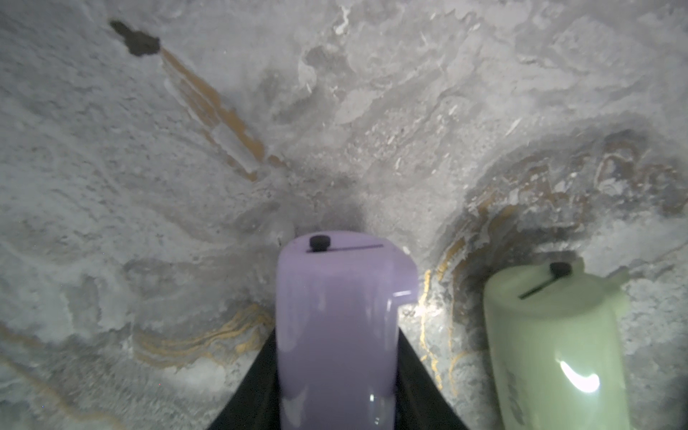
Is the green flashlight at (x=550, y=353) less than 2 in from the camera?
No

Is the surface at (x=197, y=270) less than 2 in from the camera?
No

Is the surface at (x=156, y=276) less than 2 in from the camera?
No

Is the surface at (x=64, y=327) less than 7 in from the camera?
Yes

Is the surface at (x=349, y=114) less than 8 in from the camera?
Yes

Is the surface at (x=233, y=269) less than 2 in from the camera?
No

